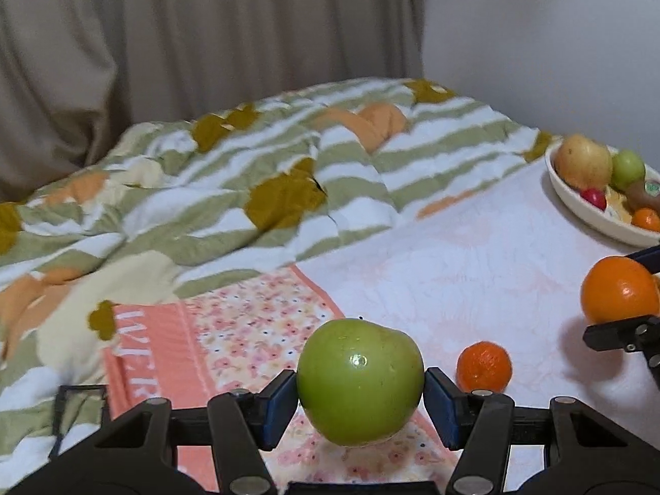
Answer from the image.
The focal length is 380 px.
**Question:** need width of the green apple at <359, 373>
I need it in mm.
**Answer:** 47

